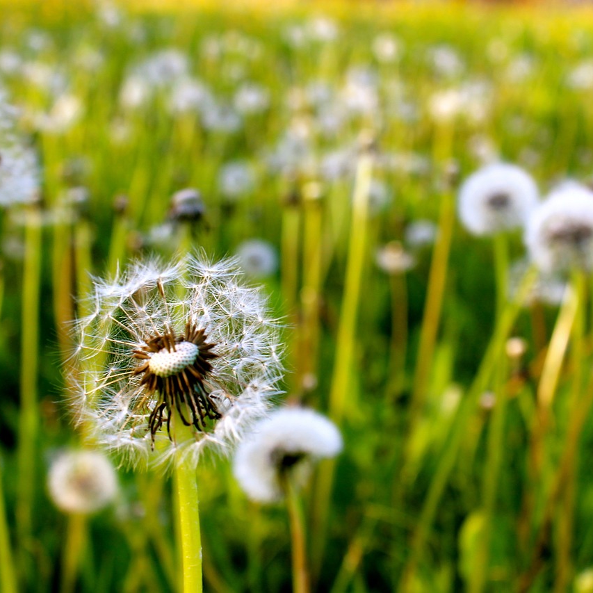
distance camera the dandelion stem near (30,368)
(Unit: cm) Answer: 52.2 cm, roughly.
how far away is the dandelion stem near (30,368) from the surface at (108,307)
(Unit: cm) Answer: 23.0 cm or so.
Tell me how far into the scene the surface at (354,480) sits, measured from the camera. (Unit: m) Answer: Somewhere near 0.526 m.
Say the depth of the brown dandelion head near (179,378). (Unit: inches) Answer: It's about 10.7 in away.
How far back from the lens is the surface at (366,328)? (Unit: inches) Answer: Roughly 26.9 in.
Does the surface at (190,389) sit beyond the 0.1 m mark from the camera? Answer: yep
